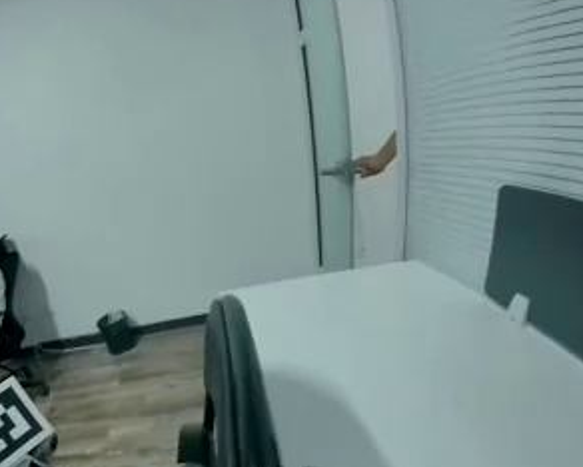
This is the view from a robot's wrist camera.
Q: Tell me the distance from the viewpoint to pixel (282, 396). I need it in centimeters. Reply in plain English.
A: The camera's distance to pixel (282, 396) comes out to 37.8 centimeters.
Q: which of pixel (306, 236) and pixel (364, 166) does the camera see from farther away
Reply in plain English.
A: Of pixel (306, 236) and pixel (364, 166), the one farther from the camera is pixel (306, 236).
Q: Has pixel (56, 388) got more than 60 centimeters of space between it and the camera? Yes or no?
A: yes
